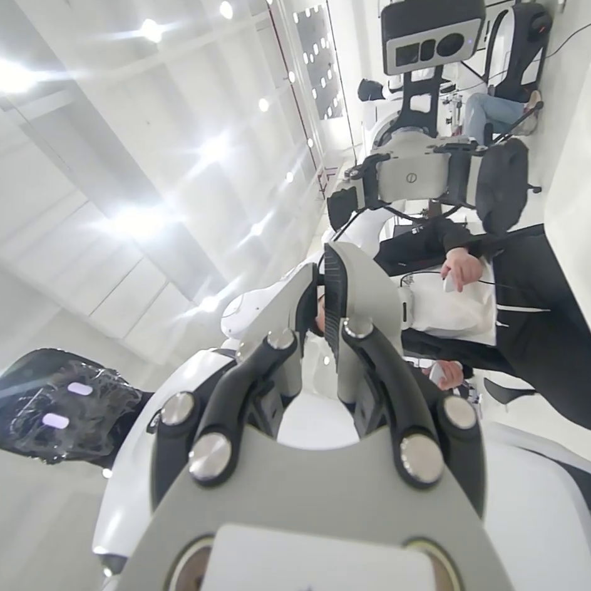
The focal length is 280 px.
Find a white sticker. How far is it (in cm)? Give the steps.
Pixel: (256, 568)
Edges: (208, 567), (431, 567)
Apparent size = 431 − 208 = 223 px
True size ≈ 3.6 cm
Distance = focal length × true size / apparent size = 280 × 3.6 / 223 = 4.5 cm
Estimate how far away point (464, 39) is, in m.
0.196
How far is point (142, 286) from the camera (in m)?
3.432
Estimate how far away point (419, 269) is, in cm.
100.3
